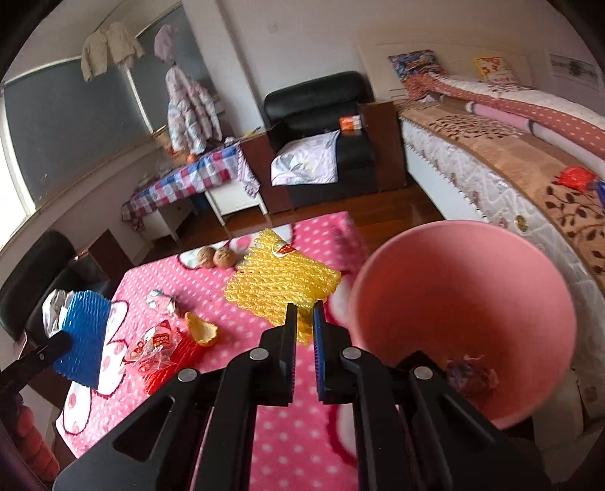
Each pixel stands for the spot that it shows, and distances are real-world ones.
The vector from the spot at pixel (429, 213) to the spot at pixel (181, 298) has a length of 3.8 feet.
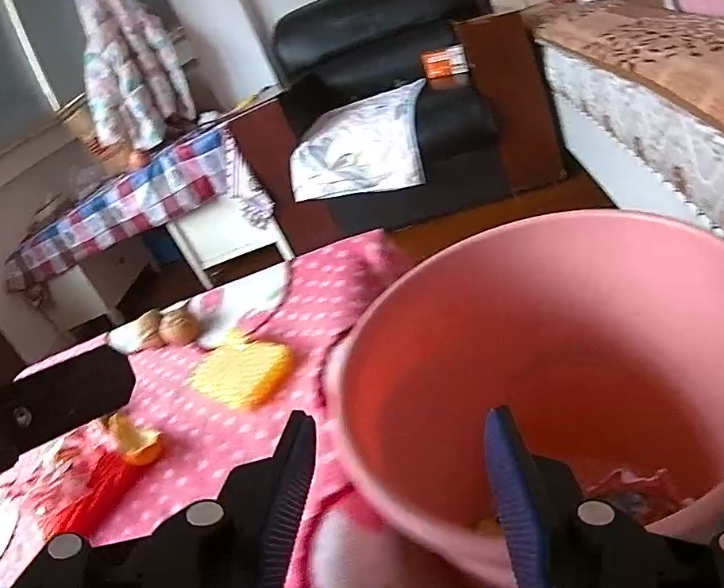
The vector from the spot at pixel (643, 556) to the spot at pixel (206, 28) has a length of 7.2 feet.
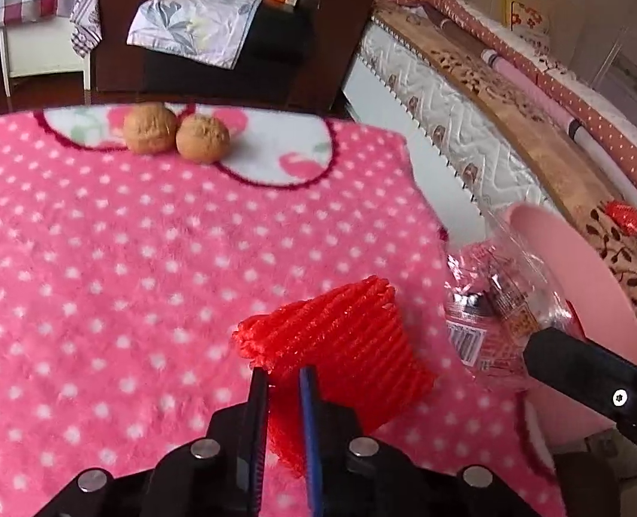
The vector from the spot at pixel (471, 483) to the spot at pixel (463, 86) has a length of 2.9 feet.
